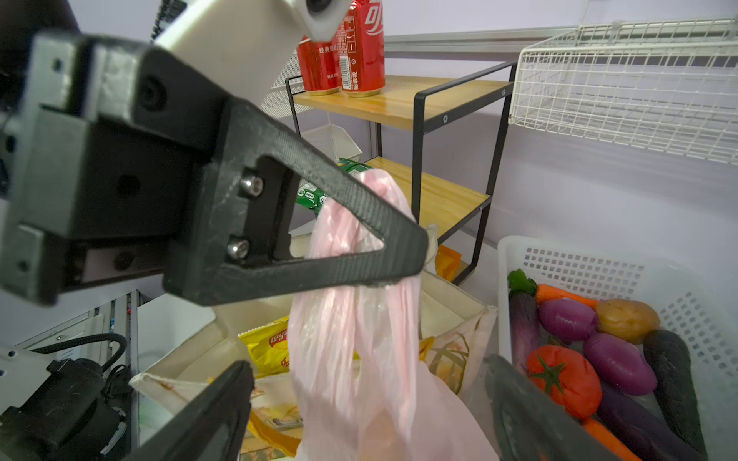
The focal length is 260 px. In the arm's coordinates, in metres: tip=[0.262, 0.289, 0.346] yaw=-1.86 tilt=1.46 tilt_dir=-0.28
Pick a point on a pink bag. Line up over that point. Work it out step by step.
Pink bag: pixel (367, 314)
Where the gripper would land: (363, 381)
Offset right in the image ≈ 0.003 m
Offset up in the image ≈ 0.013 m
Image right, in the arm's axes = (cos(yaw), sin(yaw)) = (cos(-1.86), sin(-1.86)) = (-0.285, -0.958)
Image up, in the arm's axes = (-sin(yaw), cos(yaw)) = (0.958, -0.285)
Move = offset right × image right + offset up × image up = 0.003 × (-0.285, -0.958) + 0.013 × (0.958, -0.285) = (0.012, -0.007) m
New position = tip + move = (0.262, 0.289) + (0.012, -0.007) = (0.274, 0.282) m
Distance to move = √(0.012² + (-0.007)²) = 0.014 m
Lined up before moving (within 0.02 m)? 0.014 < 0.02, so yes
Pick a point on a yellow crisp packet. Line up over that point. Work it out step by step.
Yellow crisp packet: pixel (265, 340)
Where the gripper would land: (363, 381)
Offset right in the image ≈ -0.112 m
Offset up in the image ≈ 0.112 m
Image right, in the arm's axes = (cos(yaw), sin(yaw)) = (cos(-1.86), sin(-1.86)) = (-0.285, -0.958)
Image up, in the arm's axes = (-sin(yaw), cos(yaw)) = (0.958, -0.285)
Move = offset right × image right + offset up × image up = -0.112 × (-0.285, -0.958) + 0.112 × (0.958, -0.285) = (0.139, 0.075) m
New position = tip + move = (0.262, 0.289) + (0.139, 0.075) = (0.401, 0.364) m
Distance to move = √(0.139² + 0.075²) = 0.158 m
Lined up before moving (within 0.02 m)? 0.158 ≥ 0.02, so no
